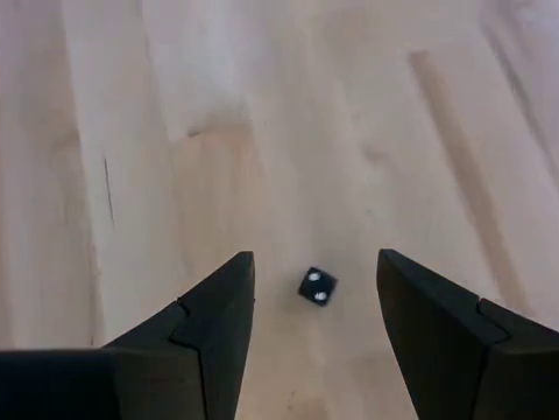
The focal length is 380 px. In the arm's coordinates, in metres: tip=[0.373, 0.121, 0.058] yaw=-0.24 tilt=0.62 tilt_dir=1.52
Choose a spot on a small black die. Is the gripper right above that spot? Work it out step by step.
Small black die: pixel (319, 281)
Spot straight below the gripper: (332, 287)
Error right in the image ≈ -0.006 m
Error up in the image ≈ 0.002 m
Image right, in the arm's axes = (cos(yaw), sin(yaw)) = (cos(-0.24), sin(-0.24)) = (0.971, -0.238)
Image up, in the arm's axes = (-sin(yaw), cos(yaw)) = (0.238, 0.971)
Move = error right × image right + error up × image up = -0.006 × (0.971, -0.238) + 0.002 × (0.238, 0.971) = (-0.005, 0.003) m
Goal = tip + move = (0.373, 0.121) + (-0.005, 0.003) = (0.368, 0.124) m
Distance to move = √((-0.005)² + 0.003²) = 0.006 m
Lined up (within 0.02 m)? 0.006 < 0.02, so yes
